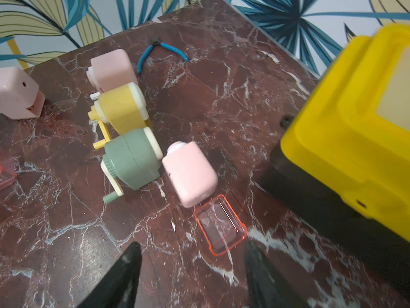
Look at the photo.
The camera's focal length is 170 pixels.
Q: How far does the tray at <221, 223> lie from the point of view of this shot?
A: The tray at <221, 223> sits about 26.9cm away.
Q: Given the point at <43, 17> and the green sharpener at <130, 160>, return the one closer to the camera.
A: It looks like the green sharpener at <130, 160> is nearer.
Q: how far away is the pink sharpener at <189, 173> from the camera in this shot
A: Its depth is about 21.5cm.
